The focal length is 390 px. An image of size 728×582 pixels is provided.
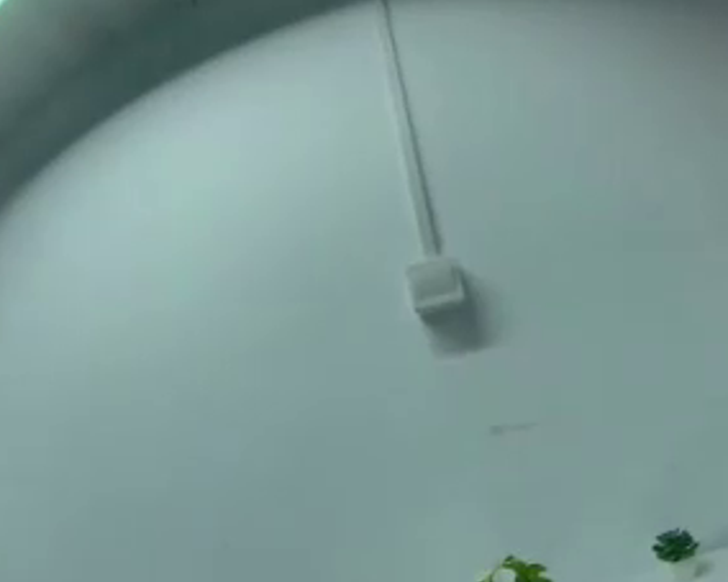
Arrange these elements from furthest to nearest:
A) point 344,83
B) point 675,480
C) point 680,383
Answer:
point 344,83, point 680,383, point 675,480

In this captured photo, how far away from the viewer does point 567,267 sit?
2.098 feet

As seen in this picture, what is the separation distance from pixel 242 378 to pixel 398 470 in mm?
349

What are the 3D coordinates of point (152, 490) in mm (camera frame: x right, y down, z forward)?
(-473, 377, 758)

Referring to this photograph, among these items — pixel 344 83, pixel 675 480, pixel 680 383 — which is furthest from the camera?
pixel 344 83

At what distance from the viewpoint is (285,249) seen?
81.6 centimetres

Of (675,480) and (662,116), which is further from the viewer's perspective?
(662,116)

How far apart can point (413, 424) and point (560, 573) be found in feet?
1.220

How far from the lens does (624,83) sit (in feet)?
2.427

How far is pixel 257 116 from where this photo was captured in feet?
3.172

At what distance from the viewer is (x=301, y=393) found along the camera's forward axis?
28.03 inches

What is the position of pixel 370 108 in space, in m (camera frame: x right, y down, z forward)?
(-0.001, -0.391, 0.874)

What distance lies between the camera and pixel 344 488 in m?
0.633

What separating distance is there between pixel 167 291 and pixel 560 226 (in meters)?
0.808

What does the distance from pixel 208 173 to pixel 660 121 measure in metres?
0.984

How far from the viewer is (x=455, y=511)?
562 millimetres

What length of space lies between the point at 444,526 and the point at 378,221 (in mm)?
571

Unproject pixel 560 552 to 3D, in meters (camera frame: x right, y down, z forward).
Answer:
(0.307, 0.429, 0.481)

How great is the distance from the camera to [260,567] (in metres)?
0.636

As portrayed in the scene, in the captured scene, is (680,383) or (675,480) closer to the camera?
(675,480)

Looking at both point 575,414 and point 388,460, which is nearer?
point 575,414

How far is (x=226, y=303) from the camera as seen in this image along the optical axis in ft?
2.694

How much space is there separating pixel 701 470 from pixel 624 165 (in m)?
0.619
